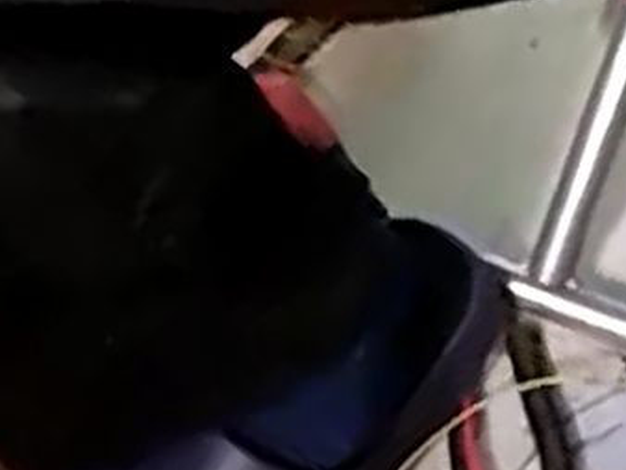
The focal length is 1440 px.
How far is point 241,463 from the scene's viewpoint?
22.75 inches

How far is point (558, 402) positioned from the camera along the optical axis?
678 millimetres

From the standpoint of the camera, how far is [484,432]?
2.197 ft

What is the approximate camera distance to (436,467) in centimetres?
66.3

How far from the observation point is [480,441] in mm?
667

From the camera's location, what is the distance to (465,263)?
2.148 feet

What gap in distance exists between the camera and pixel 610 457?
0.669 metres

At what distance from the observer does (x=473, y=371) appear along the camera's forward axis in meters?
0.669

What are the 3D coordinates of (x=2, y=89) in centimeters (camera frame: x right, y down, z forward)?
(-6.5, -3.0, 30.0)

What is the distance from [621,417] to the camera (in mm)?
678
